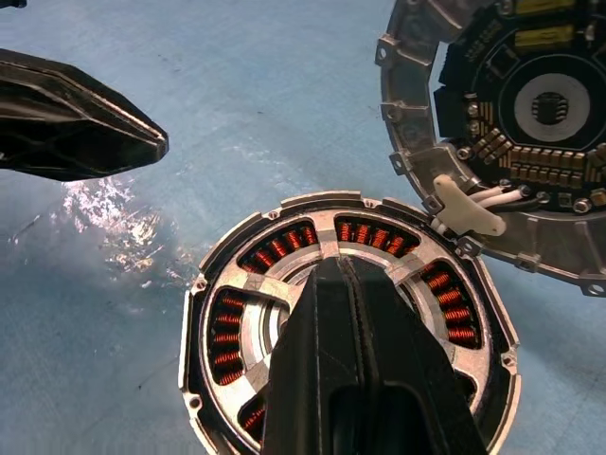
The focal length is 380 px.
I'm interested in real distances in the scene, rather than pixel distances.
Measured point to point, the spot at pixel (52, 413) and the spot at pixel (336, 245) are 116 millimeters apart.
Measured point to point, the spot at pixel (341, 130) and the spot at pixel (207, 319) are 134 millimeters apart.
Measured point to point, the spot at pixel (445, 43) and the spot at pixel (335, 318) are 76 millimeters apart.
